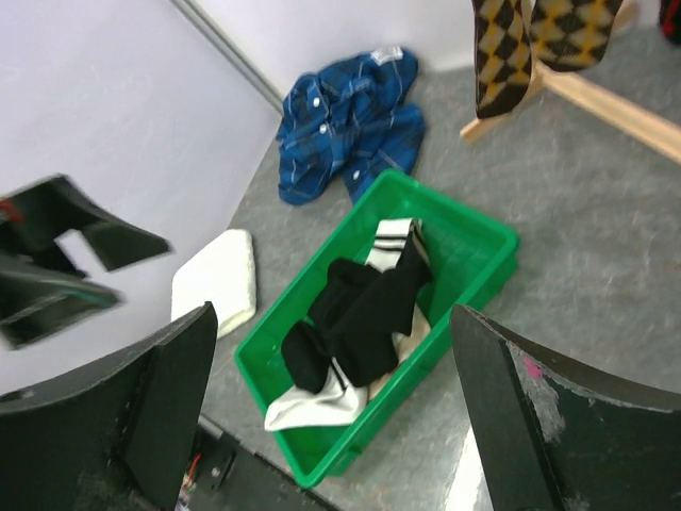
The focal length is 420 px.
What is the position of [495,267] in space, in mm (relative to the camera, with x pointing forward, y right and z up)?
(447, 169, -12)

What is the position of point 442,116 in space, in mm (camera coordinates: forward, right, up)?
(697, 174, 235)

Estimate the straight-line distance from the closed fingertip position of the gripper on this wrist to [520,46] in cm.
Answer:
33.7

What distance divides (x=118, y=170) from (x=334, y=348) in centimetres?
61.2

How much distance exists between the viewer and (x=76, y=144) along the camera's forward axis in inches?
30.52

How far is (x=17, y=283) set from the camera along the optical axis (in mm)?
292

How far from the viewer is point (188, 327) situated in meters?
0.122

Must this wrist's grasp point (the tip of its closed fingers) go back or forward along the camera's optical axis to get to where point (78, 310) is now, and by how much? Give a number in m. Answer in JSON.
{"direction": "forward", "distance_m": 0.154}

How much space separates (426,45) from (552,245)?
470 millimetres

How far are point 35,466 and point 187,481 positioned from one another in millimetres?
680

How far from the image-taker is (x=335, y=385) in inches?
21.37

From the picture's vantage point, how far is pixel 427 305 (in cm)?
54.3

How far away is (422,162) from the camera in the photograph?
2.213 feet

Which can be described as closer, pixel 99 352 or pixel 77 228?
pixel 77 228

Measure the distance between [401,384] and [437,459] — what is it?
0.088 metres

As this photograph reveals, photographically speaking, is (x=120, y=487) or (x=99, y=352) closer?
(x=120, y=487)

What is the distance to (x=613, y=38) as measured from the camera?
56.9 centimetres

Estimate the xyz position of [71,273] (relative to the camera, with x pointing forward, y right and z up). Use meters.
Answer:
(0.384, -0.248, -0.016)

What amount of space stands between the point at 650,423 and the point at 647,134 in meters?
0.524

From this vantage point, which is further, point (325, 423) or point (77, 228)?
point (325, 423)

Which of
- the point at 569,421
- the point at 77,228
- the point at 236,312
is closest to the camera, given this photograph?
the point at 569,421

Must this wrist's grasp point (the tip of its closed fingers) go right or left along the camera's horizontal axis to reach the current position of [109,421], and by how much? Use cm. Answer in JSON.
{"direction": "left", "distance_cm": 4.2}

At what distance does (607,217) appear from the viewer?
464 mm

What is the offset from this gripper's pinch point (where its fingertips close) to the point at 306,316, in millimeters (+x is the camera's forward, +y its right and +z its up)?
(503, -47, -74)

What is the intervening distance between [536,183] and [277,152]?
1.986 ft

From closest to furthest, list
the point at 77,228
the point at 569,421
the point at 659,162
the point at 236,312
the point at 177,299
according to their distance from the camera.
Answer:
the point at 569,421
the point at 77,228
the point at 659,162
the point at 236,312
the point at 177,299

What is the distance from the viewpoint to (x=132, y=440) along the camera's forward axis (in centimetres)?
8.8
